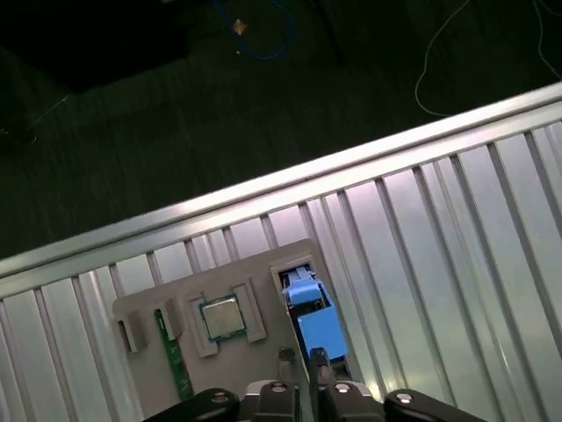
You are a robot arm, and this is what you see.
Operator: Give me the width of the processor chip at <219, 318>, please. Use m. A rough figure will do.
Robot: 0.03 m, roughly.
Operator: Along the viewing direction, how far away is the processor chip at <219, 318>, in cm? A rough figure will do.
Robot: The depth is 32 cm.
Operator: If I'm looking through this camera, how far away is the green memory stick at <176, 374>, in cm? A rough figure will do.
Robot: The depth is 31 cm.
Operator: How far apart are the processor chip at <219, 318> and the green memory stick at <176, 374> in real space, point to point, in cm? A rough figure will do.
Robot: Around 6 cm.
